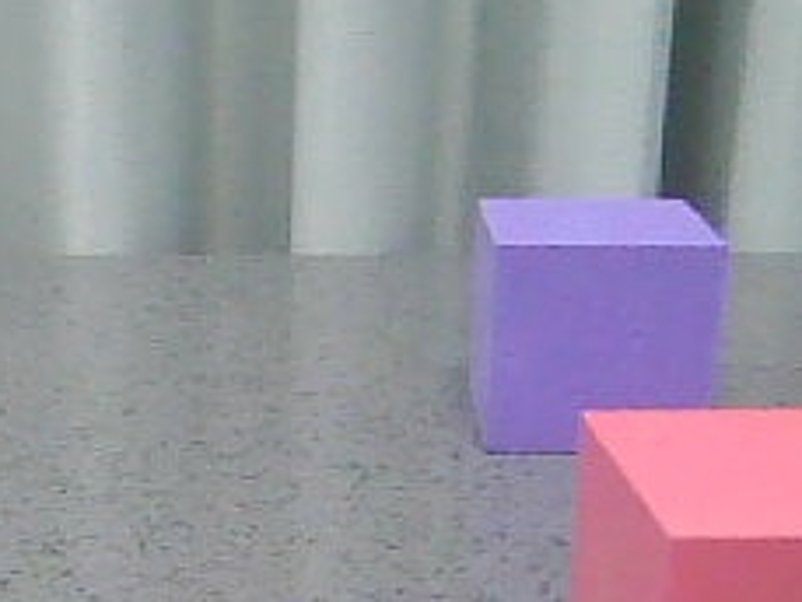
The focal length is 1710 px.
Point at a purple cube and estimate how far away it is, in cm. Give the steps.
Location: (597, 313)
Edges: (474, 325), (719, 325)
Span in pixels = 719 - 474 = 245 px
Real span ≈ 6.4 cm
Distance from the camera = focal length · real span / span in pixels = 1710 · 6.4 / 245 = 44.7 cm
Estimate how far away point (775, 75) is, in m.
0.681
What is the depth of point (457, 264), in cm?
68.6
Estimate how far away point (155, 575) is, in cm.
40.5
